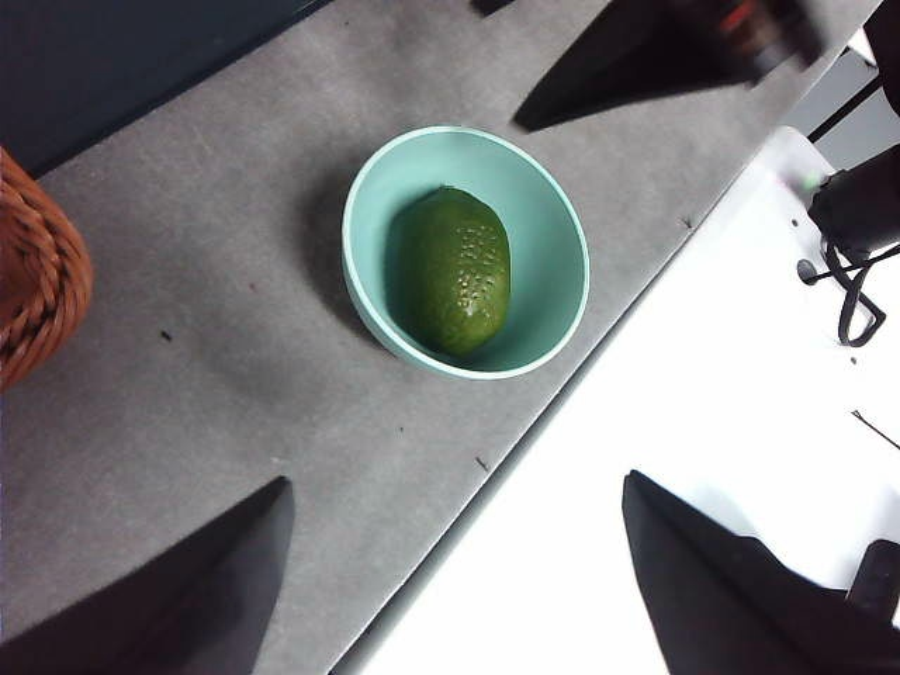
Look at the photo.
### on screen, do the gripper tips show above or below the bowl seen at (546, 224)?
below

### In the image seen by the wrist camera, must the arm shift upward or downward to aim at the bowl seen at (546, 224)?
up

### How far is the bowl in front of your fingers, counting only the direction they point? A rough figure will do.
22 cm

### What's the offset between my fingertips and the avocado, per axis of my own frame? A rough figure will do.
0 cm to the left, then 0 cm up, then 17 cm forward

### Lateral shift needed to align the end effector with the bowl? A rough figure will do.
4 cm to the right

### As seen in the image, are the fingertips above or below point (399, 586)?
above

